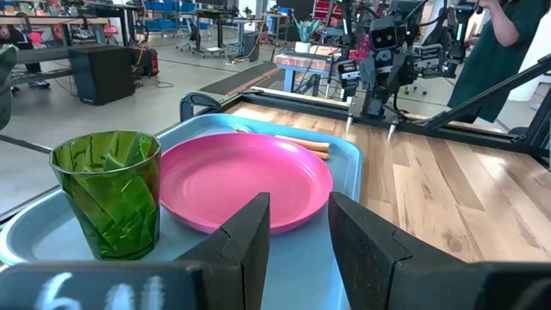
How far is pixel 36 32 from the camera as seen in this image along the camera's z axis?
306.5 centimetres

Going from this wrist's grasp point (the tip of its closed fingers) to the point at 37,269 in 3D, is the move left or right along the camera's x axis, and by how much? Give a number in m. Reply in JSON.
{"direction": "left", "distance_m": 0.040}

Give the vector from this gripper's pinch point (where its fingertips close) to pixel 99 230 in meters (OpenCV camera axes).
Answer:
(-0.170, 0.047, 0.139)

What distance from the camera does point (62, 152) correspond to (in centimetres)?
24.8

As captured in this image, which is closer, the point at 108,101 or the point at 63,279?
the point at 63,279

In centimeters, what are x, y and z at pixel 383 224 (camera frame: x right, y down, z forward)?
(3.0, 1.9, 7.7)

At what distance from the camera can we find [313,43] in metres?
2.129

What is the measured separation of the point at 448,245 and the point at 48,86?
14.142 ft

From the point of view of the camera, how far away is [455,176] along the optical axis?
52.1 centimetres

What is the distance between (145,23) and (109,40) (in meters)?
1.507

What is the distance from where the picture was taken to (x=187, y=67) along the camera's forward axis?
15.764ft

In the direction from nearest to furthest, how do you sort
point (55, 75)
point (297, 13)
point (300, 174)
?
point (300, 174) < point (55, 75) < point (297, 13)

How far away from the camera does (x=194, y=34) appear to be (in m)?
5.558

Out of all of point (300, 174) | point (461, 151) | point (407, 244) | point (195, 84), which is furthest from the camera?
point (195, 84)

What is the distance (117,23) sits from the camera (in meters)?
3.925

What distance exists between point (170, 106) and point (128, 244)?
313.6 cm

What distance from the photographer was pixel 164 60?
5.063 m

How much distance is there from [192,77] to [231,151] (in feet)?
13.898

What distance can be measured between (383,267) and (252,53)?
18.431 ft

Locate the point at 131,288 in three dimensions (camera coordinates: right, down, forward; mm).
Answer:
(-19, 17, 36)

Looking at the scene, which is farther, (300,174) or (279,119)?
(279,119)

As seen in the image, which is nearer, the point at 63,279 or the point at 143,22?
the point at 63,279

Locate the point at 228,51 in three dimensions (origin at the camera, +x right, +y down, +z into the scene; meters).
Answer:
(-0.954, -2.072, 5.441)

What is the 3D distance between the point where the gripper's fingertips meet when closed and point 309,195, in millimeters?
291

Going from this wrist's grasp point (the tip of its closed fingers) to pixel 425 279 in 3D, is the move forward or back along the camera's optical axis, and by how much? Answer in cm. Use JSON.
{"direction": "back", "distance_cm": 6.0}

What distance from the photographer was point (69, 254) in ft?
0.930

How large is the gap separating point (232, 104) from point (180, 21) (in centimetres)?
585.1
